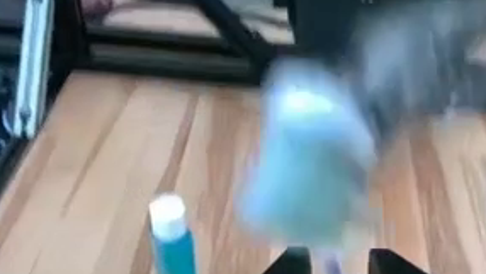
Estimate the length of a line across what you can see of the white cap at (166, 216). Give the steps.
Physical size ≈ 3.0 cm
Endpoints: (164, 194), (170, 240)
Apparent size = sqrt((170 - 164)^2 + (240 - 194)^2) = 46 px
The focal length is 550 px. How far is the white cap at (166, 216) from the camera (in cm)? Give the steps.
Depth = focal length * physical size / apparent size = 550 * 3.0 / 46 = 35.9 cm
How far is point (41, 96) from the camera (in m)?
0.541
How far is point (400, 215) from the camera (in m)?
0.493
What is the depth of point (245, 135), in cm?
55.6
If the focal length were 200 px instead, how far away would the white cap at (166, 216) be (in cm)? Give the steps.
Depth = focal length * physical size / apparent size = 200 * 3.0 / 46 = 13.0 cm
